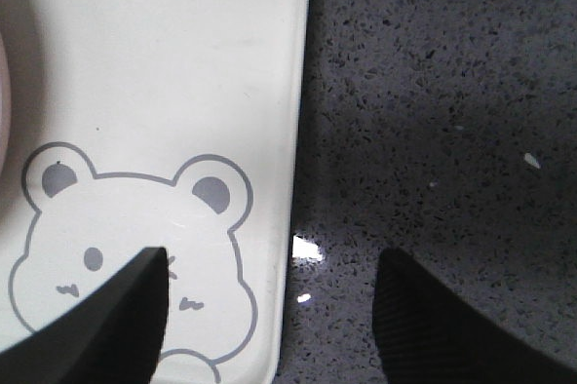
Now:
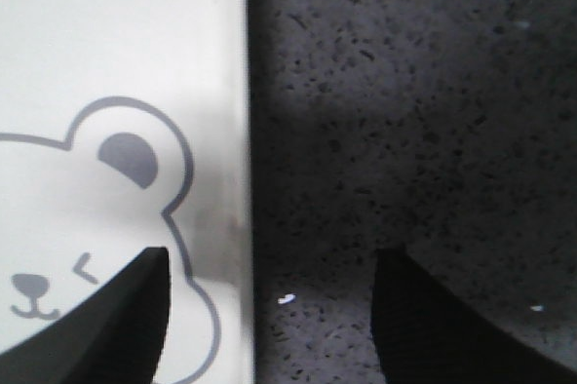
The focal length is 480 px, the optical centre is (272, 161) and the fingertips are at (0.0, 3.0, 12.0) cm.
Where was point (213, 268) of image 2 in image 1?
[257, 270]
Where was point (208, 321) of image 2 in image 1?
[249, 309]
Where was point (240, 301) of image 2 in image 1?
[273, 295]
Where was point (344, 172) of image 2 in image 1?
[348, 211]
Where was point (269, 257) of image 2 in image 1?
[294, 267]
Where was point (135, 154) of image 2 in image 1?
[216, 191]
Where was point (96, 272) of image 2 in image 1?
[176, 270]
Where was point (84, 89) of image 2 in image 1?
[189, 148]
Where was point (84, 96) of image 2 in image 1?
[189, 153]
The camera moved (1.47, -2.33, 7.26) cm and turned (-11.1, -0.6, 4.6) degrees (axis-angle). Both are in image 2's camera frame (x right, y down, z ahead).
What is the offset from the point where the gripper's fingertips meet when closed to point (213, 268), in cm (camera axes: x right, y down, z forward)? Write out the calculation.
Same point in image 1: (257, 270)
Lens distortion: small
Corrected for the turn = (257, 270) rotated by (11.1, 0.6, -4.6) degrees = (267, 176)
Shift in y = 176 − 268 = -92 px
Pixels from centre = 176 − 161 = 15 px
Depth = (focal length × move down − pixels from centre × move ahead) / shift = (480 × (-2.33) − 15 × 7.26) / (-92) = (-1118.4 − 108.9) / (-92) = -1227.3 / (-92) = 13.3 cm
Right of the camera = (x − centre x) × depth / focal length = (213 − 272) × 13.3 / 480 = -1.6 cm
Down from the camera = (y − centre y) × depth / focal length = (268 − 161) × 13.3 / 480 = 3.0 cm
Offset = (right, down, depth) − fingertips = (-1.6, 3.0, 13.3) − (0.0, 3.0, 12.0) = (-1.6, 0.0, 1.3) cm
Is that point where the fingertips would close? maybe
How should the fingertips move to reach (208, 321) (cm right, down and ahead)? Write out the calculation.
Same point in image 1: (249, 309)
Lens distortion: small
Corrected for the turn = (249, 309) rotated by (11.1, 0.6, -4.6) degrees = (263, 213)
Shift in y = 213 − 321 = -108 px
Pixels from centre = 213 − 161 = 52 px
Depth = (focal length × move down − pixels from centre × move ahead) / shift = (480 × (-2.33) − 52 × 7.26) / (-108) = (-1118.4 − 377.52) / (-108) = -1495.92 / (-108) = 13.9 cm
Right of the camera = (x − centre x) × depth / focal length = (208 − 272) × 13.9 / 480 = -1.9 cm
Down from the camera = (y − centre y) × depth / focal length = (321 − 161) × 13.9 / 480 = 4.6 cm
Offset = (right, down, depth) − fingertips = (-1.9, 4.6, 13.9) − (0.0, 3.0, 12.0) = (-1.9, 1.6, 1.9) cm
Is that point where the fingertips would close? no
